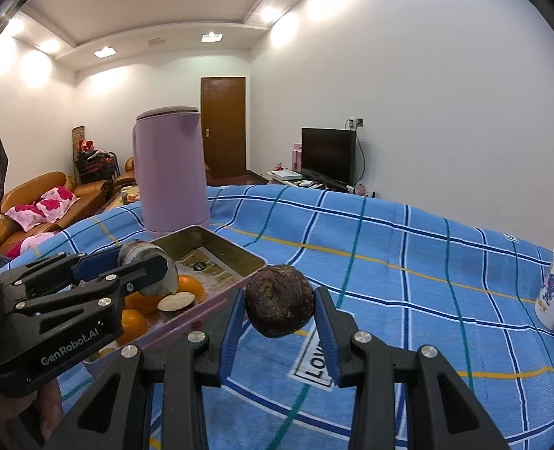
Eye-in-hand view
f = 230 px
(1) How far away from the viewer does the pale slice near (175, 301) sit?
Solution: About 179 millimetres.
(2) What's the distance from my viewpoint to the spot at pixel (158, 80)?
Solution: It's about 3187 millimetres away.
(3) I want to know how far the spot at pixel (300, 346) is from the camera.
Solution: Depth: 182 millimetres.
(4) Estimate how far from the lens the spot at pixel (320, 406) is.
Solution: Its depth is about 125 millimetres.
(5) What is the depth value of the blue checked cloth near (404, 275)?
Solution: It's roughly 269 millimetres from the lens.
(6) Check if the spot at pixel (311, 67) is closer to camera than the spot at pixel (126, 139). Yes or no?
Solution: yes
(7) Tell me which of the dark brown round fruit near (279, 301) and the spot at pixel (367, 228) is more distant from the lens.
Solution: The spot at pixel (367, 228), I'd say.
